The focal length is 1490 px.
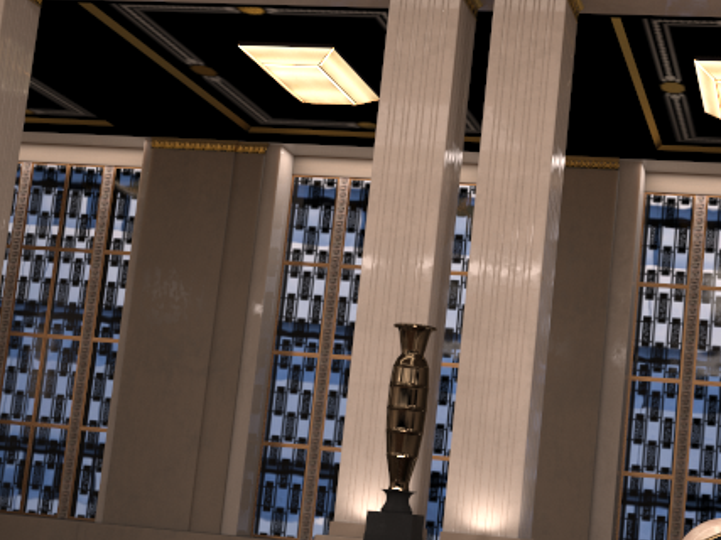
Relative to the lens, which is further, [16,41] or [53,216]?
[53,216]

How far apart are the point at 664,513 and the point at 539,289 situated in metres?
7.62

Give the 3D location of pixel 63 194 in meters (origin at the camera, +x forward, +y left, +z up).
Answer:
(23.55, 4.50, 1.14)

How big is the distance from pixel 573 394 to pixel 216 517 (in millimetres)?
5340

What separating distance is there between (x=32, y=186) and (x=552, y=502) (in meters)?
9.58

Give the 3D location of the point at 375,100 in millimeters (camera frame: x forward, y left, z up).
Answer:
(19671, -215, 2218)

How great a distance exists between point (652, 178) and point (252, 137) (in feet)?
19.1

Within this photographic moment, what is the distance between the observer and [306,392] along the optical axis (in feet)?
71.7

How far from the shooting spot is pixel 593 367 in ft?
65.8

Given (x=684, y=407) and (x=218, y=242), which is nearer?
(x=684, y=407)

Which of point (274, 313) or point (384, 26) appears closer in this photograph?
point (384, 26)

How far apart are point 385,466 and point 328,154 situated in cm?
925

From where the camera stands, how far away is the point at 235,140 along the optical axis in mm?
22115

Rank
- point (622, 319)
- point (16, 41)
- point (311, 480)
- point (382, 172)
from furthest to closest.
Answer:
point (311, 480) > point (622, 319) > point (16, 41) > point (382, 172)

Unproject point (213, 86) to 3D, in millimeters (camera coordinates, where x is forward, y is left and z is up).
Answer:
(19940, 1894, 2392)

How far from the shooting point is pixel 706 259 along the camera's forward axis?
20.5m

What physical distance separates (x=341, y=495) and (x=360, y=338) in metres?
1.47

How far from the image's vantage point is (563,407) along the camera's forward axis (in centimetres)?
2008

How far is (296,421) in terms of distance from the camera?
21.8 meters

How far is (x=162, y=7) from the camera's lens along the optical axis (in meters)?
16.9

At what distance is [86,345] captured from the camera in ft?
75.3

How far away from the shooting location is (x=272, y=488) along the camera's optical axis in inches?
856

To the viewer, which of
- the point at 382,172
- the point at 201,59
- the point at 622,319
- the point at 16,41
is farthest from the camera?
the point at 622,319
